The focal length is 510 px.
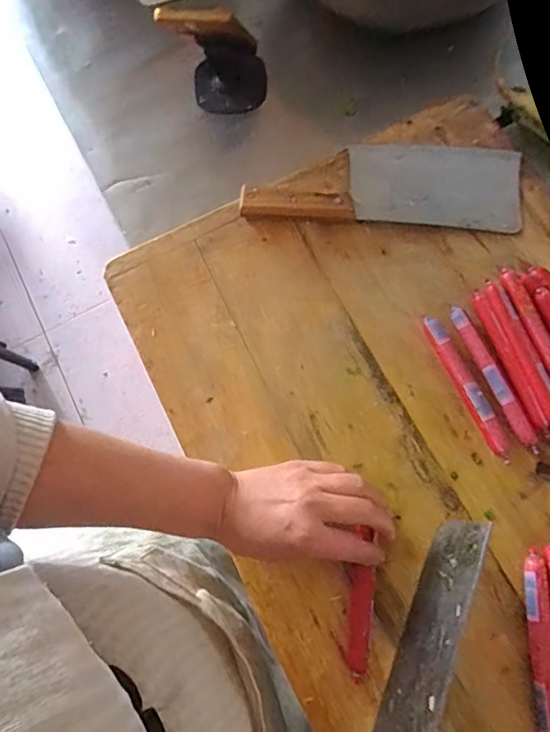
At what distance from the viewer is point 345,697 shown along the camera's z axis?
1.272 feet

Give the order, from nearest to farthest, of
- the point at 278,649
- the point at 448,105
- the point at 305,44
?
the point at 278,649 < the point at 448,105 < the point at 305,44

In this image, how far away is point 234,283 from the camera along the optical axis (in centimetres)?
50.6

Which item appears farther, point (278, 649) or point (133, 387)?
point (133, 387)

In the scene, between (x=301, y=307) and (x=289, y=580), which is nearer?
(x=289, y=580)

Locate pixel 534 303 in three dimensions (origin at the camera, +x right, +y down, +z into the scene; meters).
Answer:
(0.230, -0.056, 0.451)

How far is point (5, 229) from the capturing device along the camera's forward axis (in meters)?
1.57

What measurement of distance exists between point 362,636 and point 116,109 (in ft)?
2.15

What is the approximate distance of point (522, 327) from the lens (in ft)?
1.47

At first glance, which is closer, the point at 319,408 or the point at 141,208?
the point at 319,408

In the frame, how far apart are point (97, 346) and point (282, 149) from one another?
0.97m

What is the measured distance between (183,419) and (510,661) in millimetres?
329

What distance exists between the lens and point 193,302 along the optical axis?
49.7 cm

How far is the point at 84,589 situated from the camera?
32.6 centimetres

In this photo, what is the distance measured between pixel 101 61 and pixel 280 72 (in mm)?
271

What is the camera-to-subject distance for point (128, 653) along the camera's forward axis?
0.30 meters

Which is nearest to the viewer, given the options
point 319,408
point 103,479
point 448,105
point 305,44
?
point 103,479

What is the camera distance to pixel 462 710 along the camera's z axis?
1.274ft

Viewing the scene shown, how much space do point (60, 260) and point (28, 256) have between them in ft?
0.39

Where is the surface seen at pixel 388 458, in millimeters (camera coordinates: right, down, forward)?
(100, 82, 449)

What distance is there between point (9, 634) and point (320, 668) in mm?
293

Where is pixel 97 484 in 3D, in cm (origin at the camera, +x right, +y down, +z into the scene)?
(-12.3, 8.2, 35.1)

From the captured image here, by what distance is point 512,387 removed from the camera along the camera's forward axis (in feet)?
1.46
